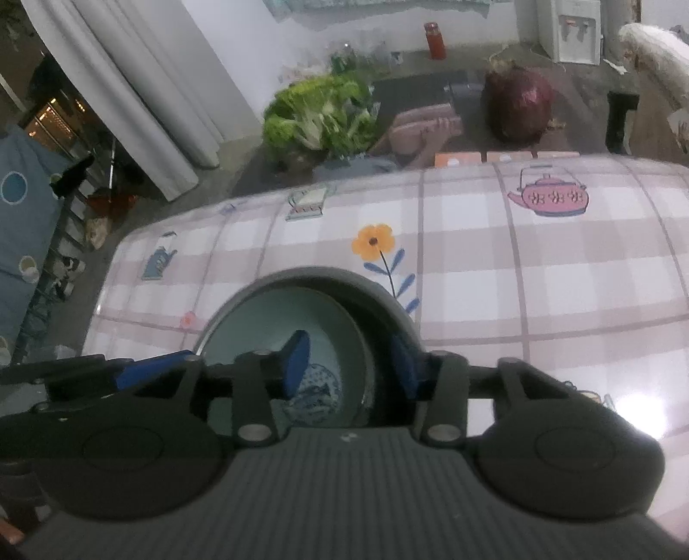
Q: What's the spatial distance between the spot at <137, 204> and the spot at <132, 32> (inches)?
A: Close to 42.3 inches.
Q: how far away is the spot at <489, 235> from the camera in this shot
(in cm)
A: It's roughly 23.1 centimeters from the lens.
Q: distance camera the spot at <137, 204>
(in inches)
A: About 65.4 inches from the camera.
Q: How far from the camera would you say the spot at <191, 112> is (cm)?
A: It's roughly 126.4 centimeters from the lens.
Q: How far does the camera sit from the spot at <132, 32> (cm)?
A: Close to 88.7 centimeters.
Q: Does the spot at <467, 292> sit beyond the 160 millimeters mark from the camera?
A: Yes.
